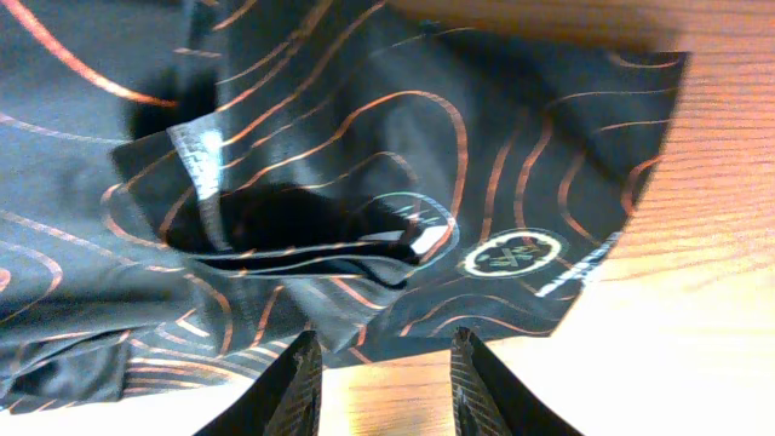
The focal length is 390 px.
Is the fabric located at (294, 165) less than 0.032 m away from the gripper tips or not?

No.

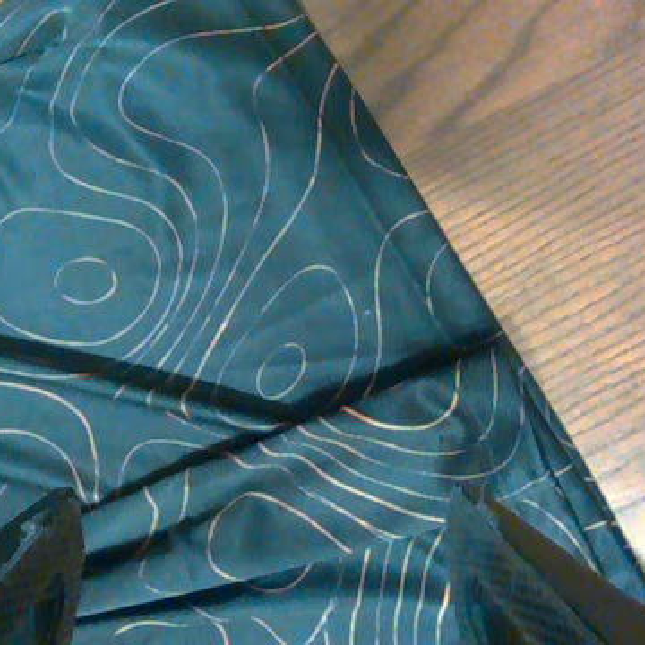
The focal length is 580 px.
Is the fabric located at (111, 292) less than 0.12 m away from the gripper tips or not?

No.

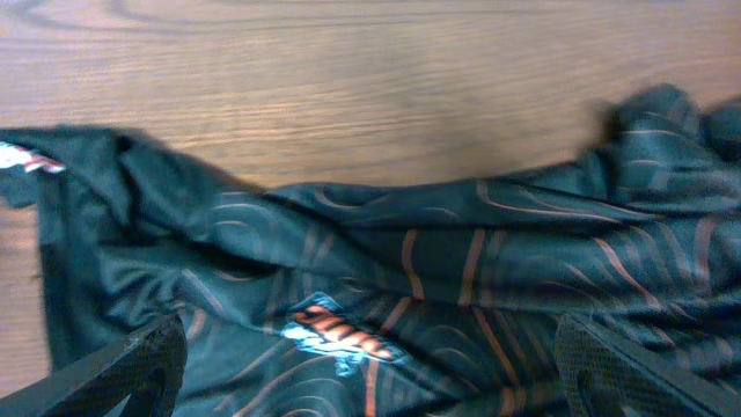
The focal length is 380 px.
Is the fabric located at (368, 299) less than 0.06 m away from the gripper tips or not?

No.

